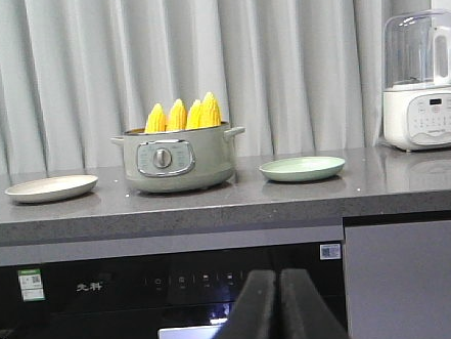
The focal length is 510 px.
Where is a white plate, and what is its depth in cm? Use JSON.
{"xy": [30, 194], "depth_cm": 109.4}
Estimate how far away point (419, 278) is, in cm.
97.8
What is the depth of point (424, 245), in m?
0.964
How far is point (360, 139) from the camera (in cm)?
156.4
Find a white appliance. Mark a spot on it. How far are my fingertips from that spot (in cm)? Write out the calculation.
Where the fingertips would meet: at (279, 307), depth: about 12.0 cm
White appliance: at (423, 115), depth: about 132.9 cm
Ahead = object depth - fingertip depth = 132.9 - 12.0 = 120.9 cm
Right of the fingertips: about 37.5 cm
Down from the fingertips: about -19.9 cm
Total distance = sqrt(ahead^2 + right^2 + down^2) = sqrt(120.9^2 + 37.5^2 + (-19.9)^2) = 128.1 cm
